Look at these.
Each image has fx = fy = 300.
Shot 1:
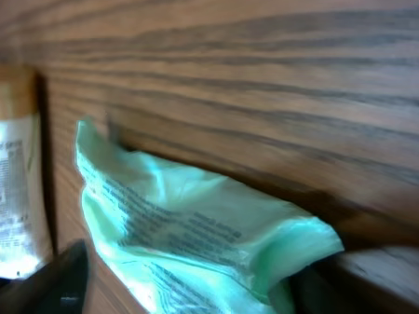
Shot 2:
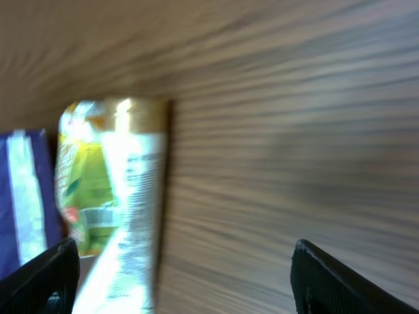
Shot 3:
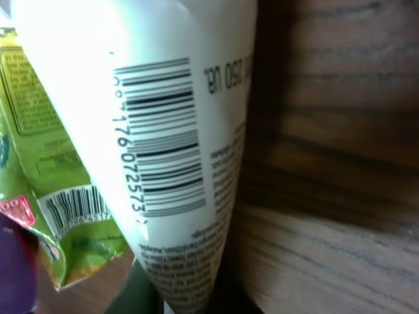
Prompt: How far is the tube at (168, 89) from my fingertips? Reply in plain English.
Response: Straight-line range from the fingertips to the tube at (168, 89): 6.2 centimetres.

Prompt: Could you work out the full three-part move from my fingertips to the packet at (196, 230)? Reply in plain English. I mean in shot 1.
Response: To land the fingertips on the packet at (196, 230), translate the gripper 0.4 centimetres to the right, 0.7 centimetres up and 0.4 centimetres forward.

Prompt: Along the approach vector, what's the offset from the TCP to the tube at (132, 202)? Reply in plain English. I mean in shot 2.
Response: The approach-axis offset between the TCP and the tube at (132, 202) is 11.1 centimetres.

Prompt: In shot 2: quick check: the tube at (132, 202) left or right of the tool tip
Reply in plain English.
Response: The tube at (132, 202) lies to the gripper's left.

